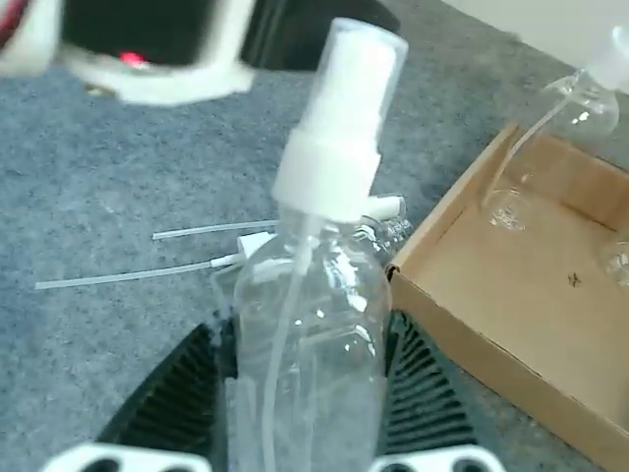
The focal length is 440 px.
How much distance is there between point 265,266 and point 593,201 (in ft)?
0.838

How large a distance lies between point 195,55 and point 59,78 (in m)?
0.328

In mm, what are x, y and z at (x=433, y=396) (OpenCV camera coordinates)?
(22, 33, 91)

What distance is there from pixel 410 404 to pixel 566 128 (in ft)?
0.635

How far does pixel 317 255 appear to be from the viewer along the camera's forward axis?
0.112 meters

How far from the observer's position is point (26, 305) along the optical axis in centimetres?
23.0

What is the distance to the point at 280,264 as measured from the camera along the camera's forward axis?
0.115m

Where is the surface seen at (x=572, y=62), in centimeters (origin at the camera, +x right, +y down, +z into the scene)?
(22.4, -15.8, 40.4)

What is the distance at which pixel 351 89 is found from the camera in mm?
98

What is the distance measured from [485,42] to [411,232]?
26.2 centimetres

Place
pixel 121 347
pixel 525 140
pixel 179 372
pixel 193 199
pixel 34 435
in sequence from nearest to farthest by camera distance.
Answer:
1. pixel 179 372
2. pixel 34 435
3. pixel 121 347
4. pixel 525 140
5. pixel 193 199

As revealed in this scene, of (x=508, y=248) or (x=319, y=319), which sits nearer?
(x=319, y=319)

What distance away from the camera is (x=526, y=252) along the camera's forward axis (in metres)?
0.274

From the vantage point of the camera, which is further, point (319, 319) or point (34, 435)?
point (34, 435)

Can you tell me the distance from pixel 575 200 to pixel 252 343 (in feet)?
0.855

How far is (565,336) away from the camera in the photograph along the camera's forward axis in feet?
0.793

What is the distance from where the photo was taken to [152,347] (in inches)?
8.74

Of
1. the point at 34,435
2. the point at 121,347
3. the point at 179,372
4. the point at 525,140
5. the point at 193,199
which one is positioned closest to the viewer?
the point at 179,372

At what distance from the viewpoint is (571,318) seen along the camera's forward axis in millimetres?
249

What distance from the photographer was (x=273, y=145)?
31.5 cm

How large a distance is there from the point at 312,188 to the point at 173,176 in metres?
0.211

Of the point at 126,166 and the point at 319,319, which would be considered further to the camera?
the point at 126,166

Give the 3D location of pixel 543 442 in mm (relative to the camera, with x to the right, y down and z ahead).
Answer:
(102, 97, 209)
